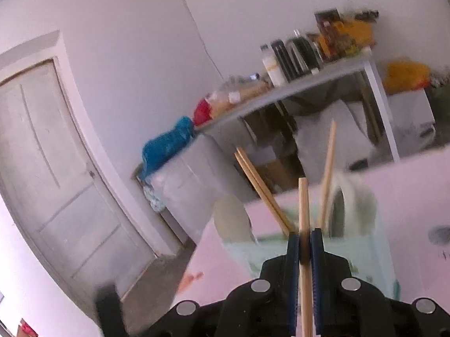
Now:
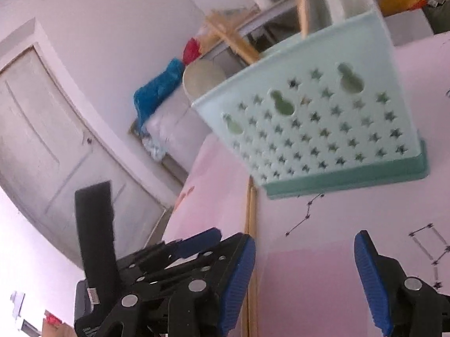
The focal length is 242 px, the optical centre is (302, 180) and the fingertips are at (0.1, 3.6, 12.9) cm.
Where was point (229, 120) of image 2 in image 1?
[252, 265]
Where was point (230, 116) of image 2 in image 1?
[254, 263]
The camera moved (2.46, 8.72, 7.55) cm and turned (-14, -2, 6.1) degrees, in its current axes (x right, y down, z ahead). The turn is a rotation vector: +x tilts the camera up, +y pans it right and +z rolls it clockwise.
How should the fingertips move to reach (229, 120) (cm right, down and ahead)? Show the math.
In image 1: (252, 265)
Lens distortion: too large to triangulate
Depth ≈ 20.2 cm
Right of the camera ≈ -6.4 cm
Down from the camera ≈ -5.3 cm
From the fingertips = (right, down, depth) − fingertips = (-6.4, -5.3, 20.2) − (0.1, 3.6, 12.9) = (-6.5, -8.9, 7.3) cm
Between the fingers? no
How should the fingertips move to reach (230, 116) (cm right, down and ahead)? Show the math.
In image 1: (254, 263)
Lens distortion: too large to triangulate
Depth ≈ 19.9 cm
Right of the camera ≈ -6.3 cm
Down from the camera ≈ -5.6 cm
From the fingertips = (right, down, depth) − fingertips = (-6.3, -5.6, 19.9) − (0.1, 3.6, 12.9) = (-6.4, -9.2, 7.0) cm
Between the fingers? no
